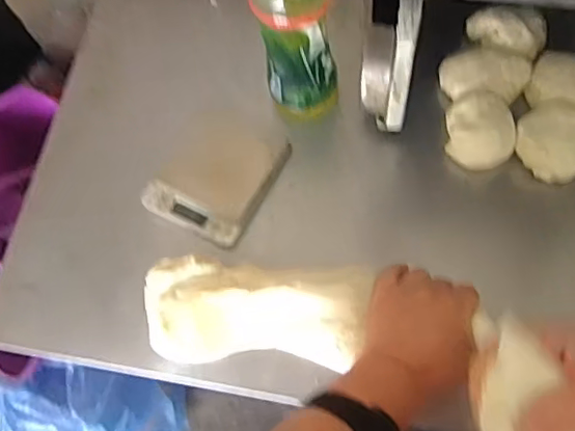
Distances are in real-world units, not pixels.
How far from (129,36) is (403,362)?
47.4 cm

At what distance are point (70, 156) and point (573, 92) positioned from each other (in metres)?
0.504

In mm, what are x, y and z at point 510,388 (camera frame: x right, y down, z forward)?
(120, 93, 308)

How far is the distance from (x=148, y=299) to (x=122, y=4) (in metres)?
0.353

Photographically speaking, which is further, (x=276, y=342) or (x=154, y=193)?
(x=154, y=193)

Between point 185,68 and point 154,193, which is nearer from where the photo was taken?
point 154,193

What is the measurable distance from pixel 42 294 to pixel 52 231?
0.204ft

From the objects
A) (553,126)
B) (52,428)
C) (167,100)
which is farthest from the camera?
(52,428)

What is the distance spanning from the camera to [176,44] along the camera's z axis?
0.680 m

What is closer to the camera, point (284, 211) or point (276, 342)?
point (276, 342)

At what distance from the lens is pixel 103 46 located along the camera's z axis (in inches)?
26.66

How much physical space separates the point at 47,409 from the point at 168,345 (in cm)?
53.3

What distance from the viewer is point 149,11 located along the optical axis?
2.269 feet

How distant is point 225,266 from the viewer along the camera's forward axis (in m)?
0.534

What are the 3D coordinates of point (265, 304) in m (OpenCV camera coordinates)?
(-0.019, 0.077, 0.509)

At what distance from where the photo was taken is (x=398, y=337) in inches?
18.03

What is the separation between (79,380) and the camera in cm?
93.9

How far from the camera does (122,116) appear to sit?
642 mm

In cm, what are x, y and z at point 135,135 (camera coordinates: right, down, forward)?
(-15.8, -8.3, 63.2)

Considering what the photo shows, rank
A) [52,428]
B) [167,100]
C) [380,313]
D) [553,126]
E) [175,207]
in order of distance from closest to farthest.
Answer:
[380,313], [553,126], [175,207], [167,100], [52,428]

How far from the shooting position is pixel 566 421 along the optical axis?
0.975 ft

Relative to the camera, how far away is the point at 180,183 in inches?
23.64

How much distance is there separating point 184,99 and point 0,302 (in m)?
0.275
